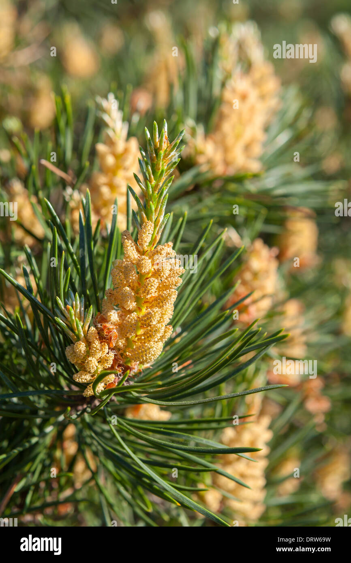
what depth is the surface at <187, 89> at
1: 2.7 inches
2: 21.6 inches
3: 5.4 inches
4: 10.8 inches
4

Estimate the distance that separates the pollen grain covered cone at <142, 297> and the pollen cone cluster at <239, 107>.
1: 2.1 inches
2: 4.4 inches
2

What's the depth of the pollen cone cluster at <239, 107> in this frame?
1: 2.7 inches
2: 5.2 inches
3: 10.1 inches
3

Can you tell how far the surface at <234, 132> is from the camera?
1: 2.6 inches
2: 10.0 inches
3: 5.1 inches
2

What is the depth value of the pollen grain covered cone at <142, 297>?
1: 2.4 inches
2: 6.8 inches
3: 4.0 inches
2

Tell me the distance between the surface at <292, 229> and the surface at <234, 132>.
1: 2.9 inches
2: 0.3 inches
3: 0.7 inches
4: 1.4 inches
1

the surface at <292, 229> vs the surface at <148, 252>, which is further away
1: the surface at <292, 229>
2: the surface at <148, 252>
1

